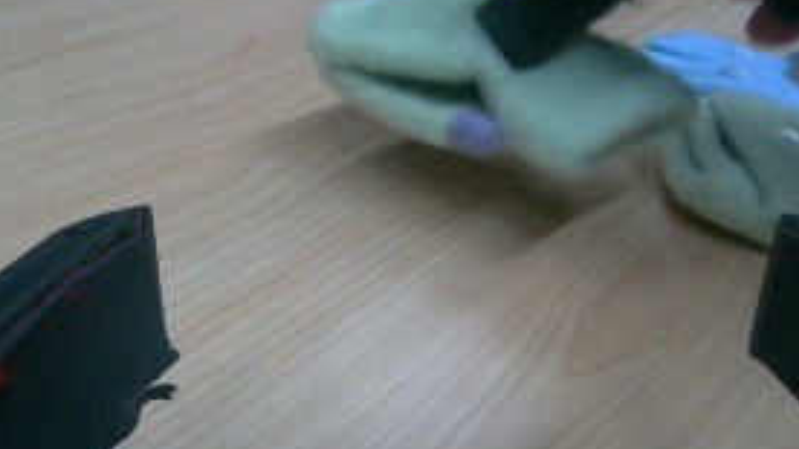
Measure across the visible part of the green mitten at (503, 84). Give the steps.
Actual size ≈ 10.6 cm
Edges: (332, 3), (632, 146)
Size in pixels = √((632 - 332)² + (146 - 3)²) = 332 px
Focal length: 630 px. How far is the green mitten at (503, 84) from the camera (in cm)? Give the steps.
Depth = focal length · actual size / size in pixels = 630 · 10.6 / 332 = 20.1 cm
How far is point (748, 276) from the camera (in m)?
0.195
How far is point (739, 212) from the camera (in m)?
0.199
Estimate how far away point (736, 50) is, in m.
0.306
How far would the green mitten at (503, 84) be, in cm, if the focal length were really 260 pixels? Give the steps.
Depth = focal length · actual size / size in pixels = 260 · 10.6 / 332 = 8.3 cm
